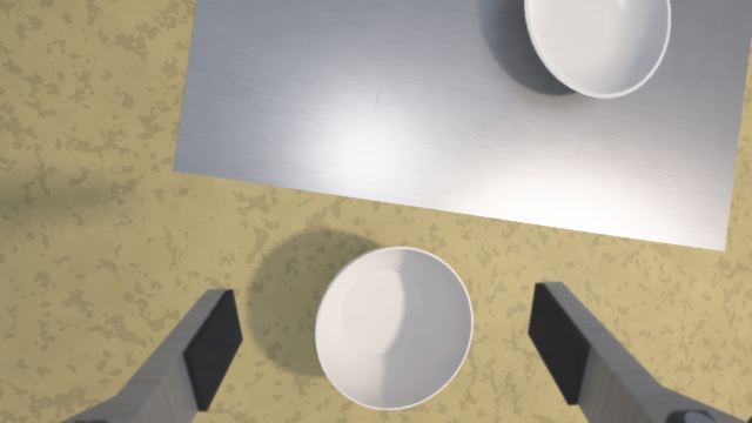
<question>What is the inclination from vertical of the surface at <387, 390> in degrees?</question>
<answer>20</answer>
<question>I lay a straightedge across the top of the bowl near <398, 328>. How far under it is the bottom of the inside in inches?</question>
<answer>1.5</answer>
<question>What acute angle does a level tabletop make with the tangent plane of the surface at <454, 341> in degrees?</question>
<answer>73</answer>
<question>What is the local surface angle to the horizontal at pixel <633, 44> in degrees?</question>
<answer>37</answer>
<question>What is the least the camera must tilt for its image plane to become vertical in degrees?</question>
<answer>77</answer>
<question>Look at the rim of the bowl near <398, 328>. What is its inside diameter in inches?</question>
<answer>3.9</answer>
